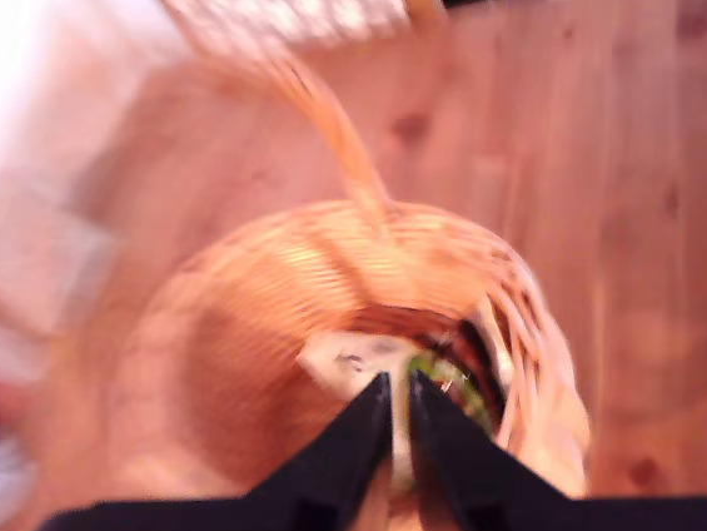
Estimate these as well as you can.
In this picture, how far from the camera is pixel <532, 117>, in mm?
Pixel <532, 117> sits about 439mm away.
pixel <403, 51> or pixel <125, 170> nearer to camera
Pretty sure it's pixel <403, 51>.
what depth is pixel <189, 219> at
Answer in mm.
About 546mm from the camera.
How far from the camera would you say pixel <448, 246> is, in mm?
Depth: 258mm.
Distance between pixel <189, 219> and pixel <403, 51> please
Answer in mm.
roughly 263mm
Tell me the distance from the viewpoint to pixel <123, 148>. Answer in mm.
It's 670mm away.
